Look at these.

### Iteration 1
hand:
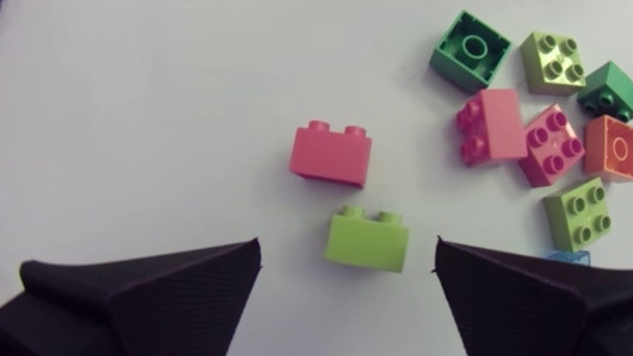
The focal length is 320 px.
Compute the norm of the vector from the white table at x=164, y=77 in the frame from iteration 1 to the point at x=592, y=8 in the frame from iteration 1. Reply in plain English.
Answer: It comes to 30.4 cm.

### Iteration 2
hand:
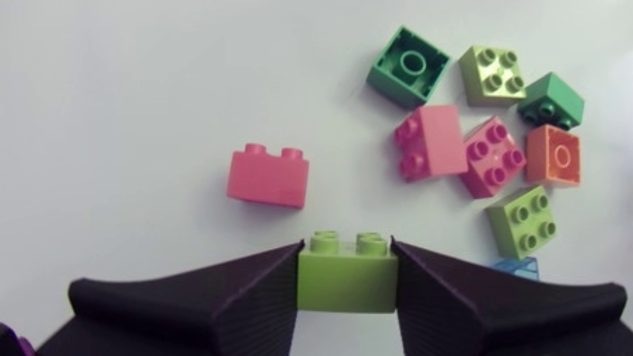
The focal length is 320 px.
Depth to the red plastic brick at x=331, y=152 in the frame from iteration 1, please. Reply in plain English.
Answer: Maybe 12.7 cm.
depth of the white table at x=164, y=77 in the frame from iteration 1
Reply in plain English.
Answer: About 18.0 cm from the camera.
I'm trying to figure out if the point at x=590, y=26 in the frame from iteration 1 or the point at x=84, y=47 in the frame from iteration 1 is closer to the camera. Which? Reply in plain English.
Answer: Closer: the point at x=590, y=26 in the frame from iteration 1
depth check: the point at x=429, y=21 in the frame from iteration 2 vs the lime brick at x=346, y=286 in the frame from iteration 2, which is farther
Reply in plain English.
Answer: Farther: the point at x=429, y=21 in the frame from iteration 2
